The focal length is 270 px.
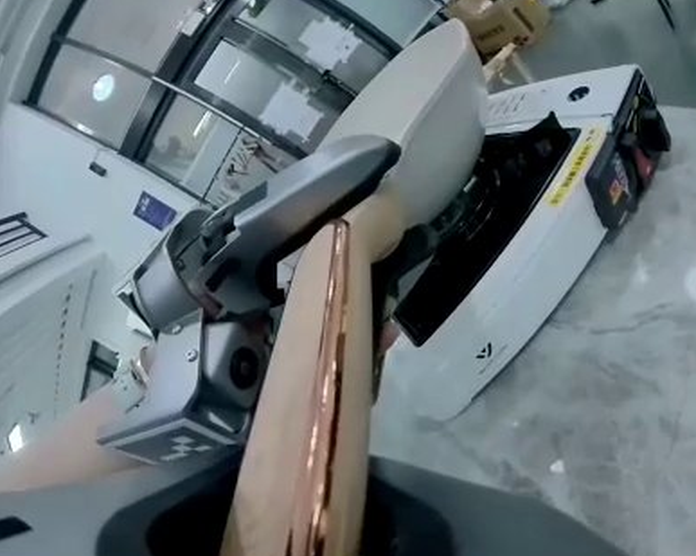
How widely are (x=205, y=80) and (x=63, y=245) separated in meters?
2.196

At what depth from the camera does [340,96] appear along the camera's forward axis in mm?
2567

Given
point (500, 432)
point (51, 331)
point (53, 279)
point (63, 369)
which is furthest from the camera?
point (63, 369)

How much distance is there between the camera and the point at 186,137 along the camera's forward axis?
2.362m

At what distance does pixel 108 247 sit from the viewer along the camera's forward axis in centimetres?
225.6

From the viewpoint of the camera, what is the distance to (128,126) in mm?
2124

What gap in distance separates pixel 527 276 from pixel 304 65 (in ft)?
10.104

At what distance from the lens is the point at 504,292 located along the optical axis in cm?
17.6

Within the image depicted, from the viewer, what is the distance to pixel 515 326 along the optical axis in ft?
0.607

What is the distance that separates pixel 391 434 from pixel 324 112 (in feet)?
9.766

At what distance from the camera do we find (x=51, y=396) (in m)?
2.374

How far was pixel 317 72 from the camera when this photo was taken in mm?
2432

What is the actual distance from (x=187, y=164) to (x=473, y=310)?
310.1 centimetres

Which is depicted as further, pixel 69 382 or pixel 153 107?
pixel 69 382

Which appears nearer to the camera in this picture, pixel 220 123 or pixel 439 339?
pixel 439 339

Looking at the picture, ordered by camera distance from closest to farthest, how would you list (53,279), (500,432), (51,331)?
(500,432) → (53,279) → (51,331)

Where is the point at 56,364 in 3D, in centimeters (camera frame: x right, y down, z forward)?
(-406.8, 113.0, 236.3)

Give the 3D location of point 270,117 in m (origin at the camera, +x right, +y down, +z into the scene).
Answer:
(-0.700, -1.621, 2.499)

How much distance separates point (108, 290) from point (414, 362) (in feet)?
11.655

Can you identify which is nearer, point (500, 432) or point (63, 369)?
point (500, 432)

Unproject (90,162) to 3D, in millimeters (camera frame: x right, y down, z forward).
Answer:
(-2456, -1272, 1904)

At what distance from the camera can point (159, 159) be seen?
2368 mm

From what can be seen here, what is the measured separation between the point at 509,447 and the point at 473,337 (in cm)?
8.6
